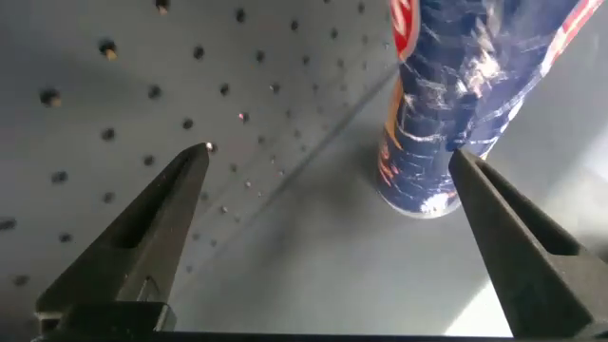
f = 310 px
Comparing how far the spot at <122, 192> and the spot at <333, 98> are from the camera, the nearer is the spot at <122, 192>.
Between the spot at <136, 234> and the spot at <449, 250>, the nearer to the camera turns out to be the spot at <136, 234>.
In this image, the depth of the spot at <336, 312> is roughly twenty centimetres.
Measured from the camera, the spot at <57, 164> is eleven centimetres away.
